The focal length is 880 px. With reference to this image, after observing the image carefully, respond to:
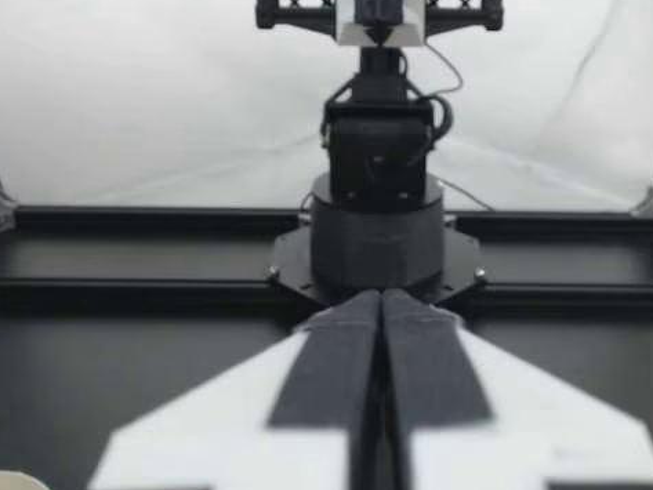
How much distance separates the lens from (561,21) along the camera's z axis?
2.474ft

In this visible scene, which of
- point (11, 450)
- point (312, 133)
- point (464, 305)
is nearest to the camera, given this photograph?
point (11, 450)

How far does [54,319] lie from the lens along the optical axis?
0.636 m

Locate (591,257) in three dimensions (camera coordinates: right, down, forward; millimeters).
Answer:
(212, 10, 691)

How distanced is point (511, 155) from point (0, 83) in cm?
44.8

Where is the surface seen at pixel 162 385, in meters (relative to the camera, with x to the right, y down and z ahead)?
(-0.102, 0.088, 0.557)

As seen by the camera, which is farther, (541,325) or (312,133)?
(312,133)

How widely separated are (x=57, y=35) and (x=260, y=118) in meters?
0.178

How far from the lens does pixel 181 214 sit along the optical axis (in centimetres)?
74.8

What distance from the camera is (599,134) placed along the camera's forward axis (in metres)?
0.789

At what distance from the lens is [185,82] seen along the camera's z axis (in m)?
0.771

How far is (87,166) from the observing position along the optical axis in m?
0.794

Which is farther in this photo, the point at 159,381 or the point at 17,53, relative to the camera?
the point at 17,53

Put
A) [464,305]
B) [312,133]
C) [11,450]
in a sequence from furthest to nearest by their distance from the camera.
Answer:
[312,133] > [464,305] > [11,450]

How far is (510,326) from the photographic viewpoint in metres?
0.611

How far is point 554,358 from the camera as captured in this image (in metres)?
0.569

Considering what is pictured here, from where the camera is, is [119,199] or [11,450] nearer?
[11,450]

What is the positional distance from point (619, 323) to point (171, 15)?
0.436 m

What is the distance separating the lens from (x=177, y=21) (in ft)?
2.453

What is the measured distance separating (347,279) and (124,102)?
28.5 cm

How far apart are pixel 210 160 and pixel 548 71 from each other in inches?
12.25

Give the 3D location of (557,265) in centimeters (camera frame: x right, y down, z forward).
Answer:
(18.0, 1.6, 68.0)

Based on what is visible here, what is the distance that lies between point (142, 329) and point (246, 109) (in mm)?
248
